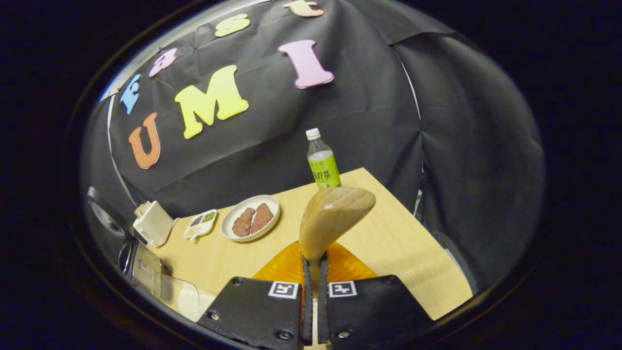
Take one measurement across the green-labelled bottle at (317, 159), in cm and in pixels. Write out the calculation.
Real span: about 5.8 cm
Edges: (308, 162), (334, 155)
Apparent span = sqrt((334 - 308)^2 + (162 - 155)^2) = 27 px
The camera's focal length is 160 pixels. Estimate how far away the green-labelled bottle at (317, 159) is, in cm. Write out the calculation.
Depth = focal length * real span / apparent span = 160 * 5.8 / 27 = 34.4 cm
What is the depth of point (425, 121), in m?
0.545
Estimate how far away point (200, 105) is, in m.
0.503
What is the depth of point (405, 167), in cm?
68.0
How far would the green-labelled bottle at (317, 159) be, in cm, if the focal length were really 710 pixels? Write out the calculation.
Depth = focal length * real span / apparent span = 710 * 5.8 / 27 = 152.5 cm
